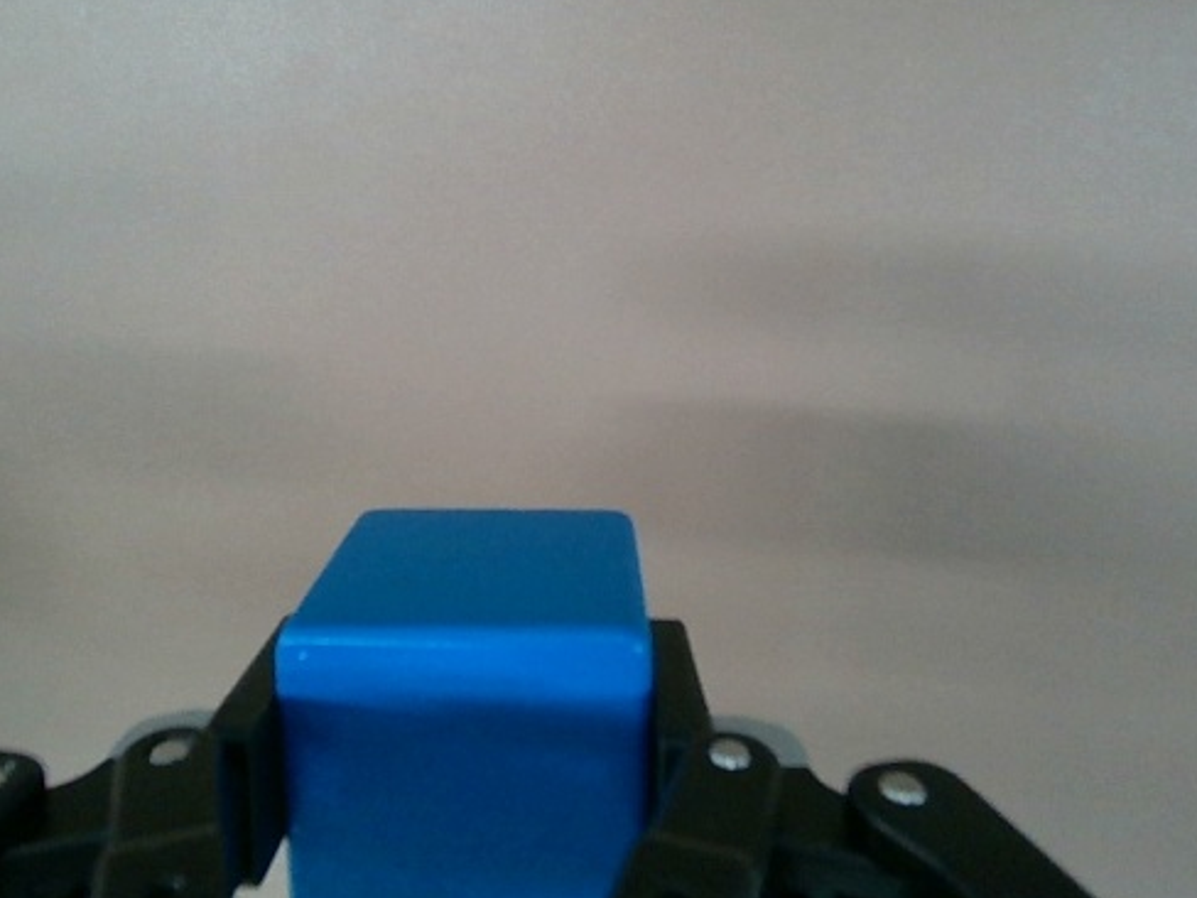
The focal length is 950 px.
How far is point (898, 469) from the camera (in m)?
0.38
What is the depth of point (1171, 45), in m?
0.33
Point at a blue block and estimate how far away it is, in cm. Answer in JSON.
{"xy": [464, 658], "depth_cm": 12.5}
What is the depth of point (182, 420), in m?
0.40
